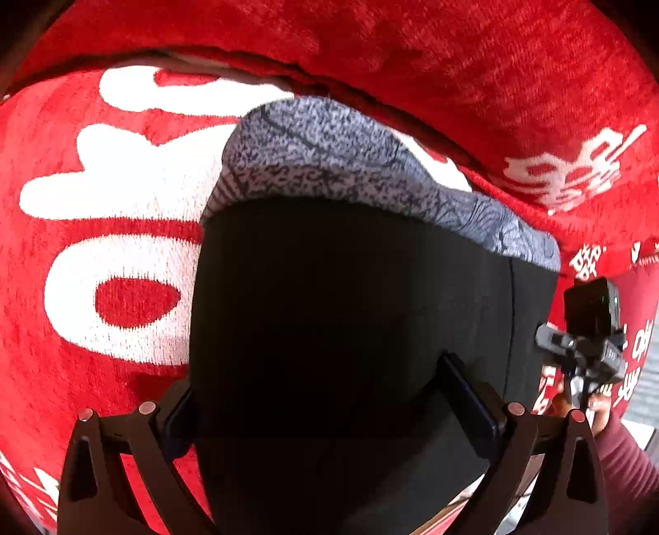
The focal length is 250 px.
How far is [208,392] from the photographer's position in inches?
3.02

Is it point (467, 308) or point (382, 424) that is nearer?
point (382, 424)

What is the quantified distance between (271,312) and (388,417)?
63 millimetres

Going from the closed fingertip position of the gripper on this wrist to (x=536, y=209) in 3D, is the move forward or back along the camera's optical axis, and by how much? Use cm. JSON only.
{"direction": "forward", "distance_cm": 8.0}

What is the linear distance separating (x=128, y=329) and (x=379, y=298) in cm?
11.0

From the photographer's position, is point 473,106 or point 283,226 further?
point 473,106

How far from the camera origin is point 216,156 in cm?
10.5

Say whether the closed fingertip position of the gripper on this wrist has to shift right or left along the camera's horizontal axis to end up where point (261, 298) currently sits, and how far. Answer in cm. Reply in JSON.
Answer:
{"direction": "left", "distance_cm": 2.3}

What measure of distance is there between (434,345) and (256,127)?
115 millimetres

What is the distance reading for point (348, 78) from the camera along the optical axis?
0.115 meters

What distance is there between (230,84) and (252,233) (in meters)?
0.106

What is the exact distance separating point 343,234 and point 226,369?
0.208 feet

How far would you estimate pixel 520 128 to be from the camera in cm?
10.8

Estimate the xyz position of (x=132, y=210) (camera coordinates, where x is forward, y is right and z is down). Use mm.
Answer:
(87, -91, -32)

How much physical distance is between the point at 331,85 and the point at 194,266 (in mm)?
136

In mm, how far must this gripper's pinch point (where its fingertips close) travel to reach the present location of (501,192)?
230

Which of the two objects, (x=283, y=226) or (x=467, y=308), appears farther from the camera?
(x=467, y=308)

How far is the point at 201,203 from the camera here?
103 millimetres

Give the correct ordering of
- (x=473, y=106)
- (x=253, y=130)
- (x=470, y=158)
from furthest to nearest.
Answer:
(x=470, y=158)
(x=473, y=106)
(x=253, y=130)

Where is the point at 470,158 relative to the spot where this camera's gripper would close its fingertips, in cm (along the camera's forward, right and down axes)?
(5.4, 12.5, -14.5)

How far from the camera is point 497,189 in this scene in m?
0.207

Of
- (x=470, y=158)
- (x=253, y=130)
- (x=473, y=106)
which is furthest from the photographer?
(x=470, y=158)

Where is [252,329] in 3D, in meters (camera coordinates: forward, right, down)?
(0.081, -0.026, 0.016)

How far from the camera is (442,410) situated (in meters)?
0.100

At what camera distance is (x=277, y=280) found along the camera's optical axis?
0.084m

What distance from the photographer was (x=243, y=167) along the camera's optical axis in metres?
0.081

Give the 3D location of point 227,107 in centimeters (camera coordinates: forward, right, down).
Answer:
(10.7, -5.7, -9.5)
